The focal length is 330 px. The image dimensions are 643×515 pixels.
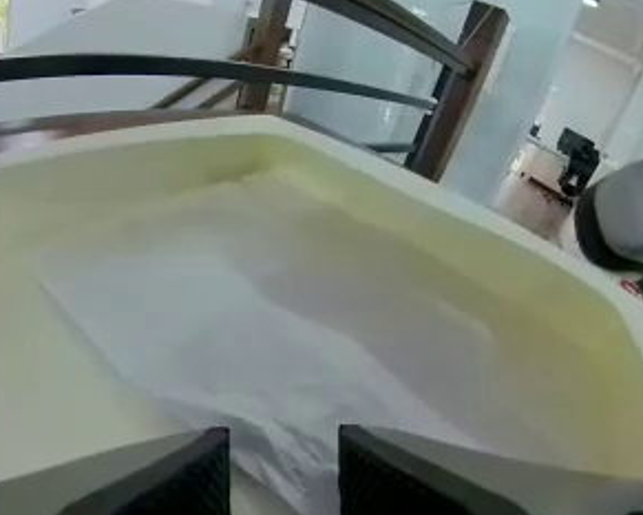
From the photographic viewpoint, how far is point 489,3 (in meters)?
1.110

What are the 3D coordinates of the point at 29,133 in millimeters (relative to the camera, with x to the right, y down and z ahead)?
(-295, -132, 258)

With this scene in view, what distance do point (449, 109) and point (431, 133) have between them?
15.2 cm

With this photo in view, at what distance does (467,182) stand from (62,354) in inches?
140.44

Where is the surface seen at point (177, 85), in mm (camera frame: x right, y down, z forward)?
(-848, -1061, 1790)

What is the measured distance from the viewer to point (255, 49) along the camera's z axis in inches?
78.85

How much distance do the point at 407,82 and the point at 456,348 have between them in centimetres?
348.5

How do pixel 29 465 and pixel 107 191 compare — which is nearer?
pixel 29 465

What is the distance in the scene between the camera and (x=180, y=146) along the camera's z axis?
176mm

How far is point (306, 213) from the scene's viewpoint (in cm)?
22.7

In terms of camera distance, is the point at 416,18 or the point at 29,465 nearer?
the point at 29,465

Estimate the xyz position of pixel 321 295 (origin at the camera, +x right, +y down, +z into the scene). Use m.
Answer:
(0.000, 0.020, 0.174)

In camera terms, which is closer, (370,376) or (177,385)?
(177,385)

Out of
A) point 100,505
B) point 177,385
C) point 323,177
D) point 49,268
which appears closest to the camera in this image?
point 100,505

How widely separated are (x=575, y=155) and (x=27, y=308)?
5807 millimetres

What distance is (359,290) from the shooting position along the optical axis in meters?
0.182

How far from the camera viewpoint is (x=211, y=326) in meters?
0.140

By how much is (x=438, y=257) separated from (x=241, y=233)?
122 millimetres

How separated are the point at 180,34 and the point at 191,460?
2255 millimetres

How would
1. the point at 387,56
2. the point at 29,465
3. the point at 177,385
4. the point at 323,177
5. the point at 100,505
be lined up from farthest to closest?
the point at 387,56 → the point at 323,177 → the point at 177,385 → the point at 29,465 → the point at 100,505

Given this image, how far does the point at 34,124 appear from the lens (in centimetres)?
27.9

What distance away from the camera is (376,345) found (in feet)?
0.505

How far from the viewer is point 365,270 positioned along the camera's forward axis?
0.195 metres
